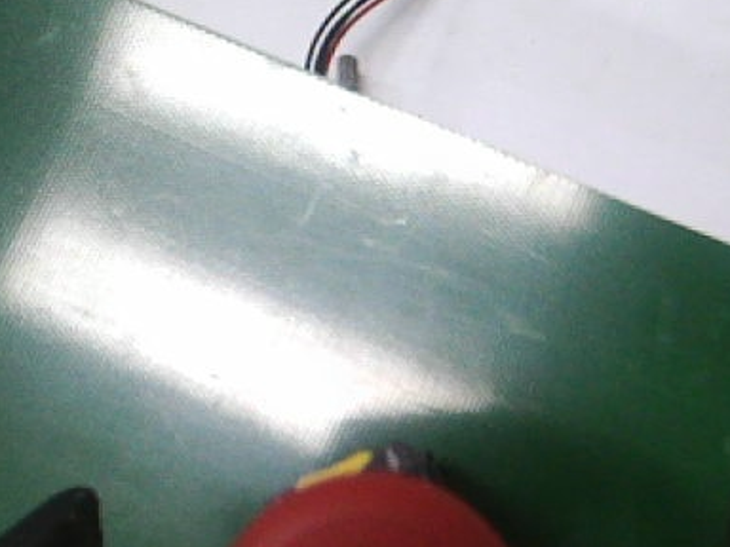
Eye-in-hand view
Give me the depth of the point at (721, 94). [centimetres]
26.0 centimetres
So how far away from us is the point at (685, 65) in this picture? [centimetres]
26.2 centimetres
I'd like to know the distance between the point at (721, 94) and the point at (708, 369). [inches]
4.5 inches
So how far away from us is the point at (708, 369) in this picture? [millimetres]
177 millimetres
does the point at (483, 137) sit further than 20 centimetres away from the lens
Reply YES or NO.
YES
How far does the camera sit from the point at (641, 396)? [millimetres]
177 millimetres
